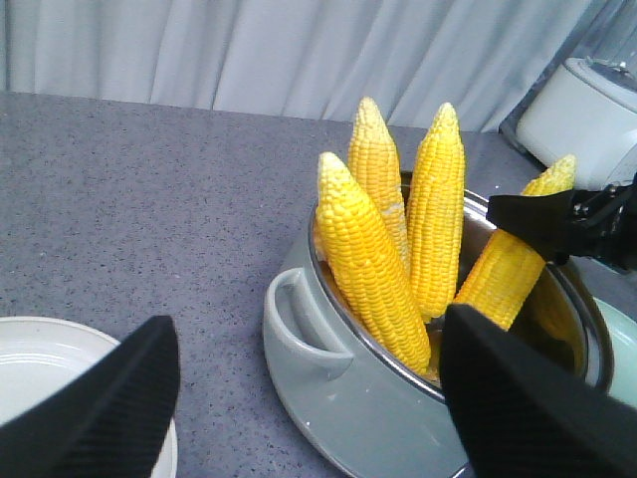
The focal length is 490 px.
How far do I need to slide sideways to line up with the corn at (x=361, y=253)? Round it. Reply in plain English. -> With respect to the gripper tips, the lateral displacement of the corn at (x=361, y=253) is 0.04m to the right.
In the image, to point at the white plate at (x=45, y=353), up or down for the end effector? Reply in plain English. -> As shown by the wrist cam, the gripper reaches the white plate at (x=45, y=353) in aim by moving down.
does the pot at (x=376, y=418) fall within 0.4m of gripper tips
(yes/no) -> Yes
